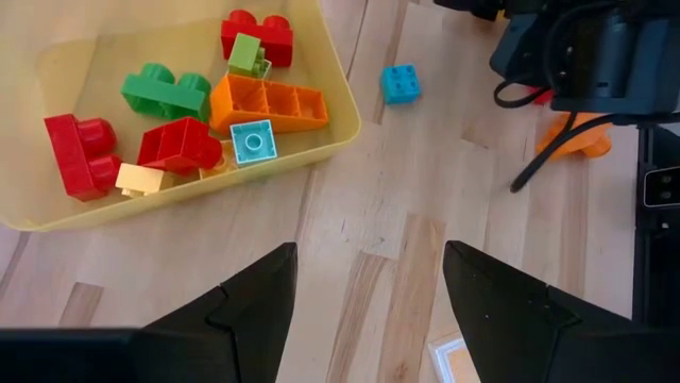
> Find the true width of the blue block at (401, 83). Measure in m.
About 0.039 meters.
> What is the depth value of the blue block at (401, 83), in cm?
About 34.5 centimeters.
